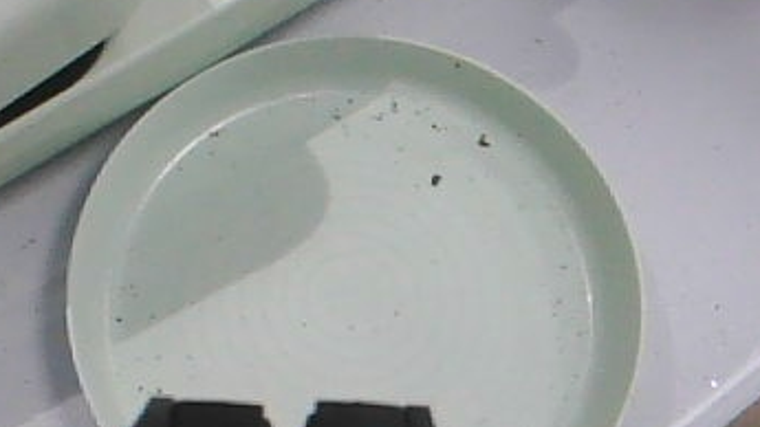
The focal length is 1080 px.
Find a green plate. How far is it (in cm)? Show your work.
Pixel: (344, 219)
Edge pixels: (89, 197), (640, 337)
Apparent span = √((640 - 89)² + (337 - 197)²) = 569 px
Real span ≈ 18.4 cm
Depth = focal length × real span / apparent span = 1080 × 18.4 / 569 = 34.9 cm
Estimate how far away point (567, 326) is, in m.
0.358
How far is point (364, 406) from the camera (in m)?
0.113
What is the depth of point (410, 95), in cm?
38.9
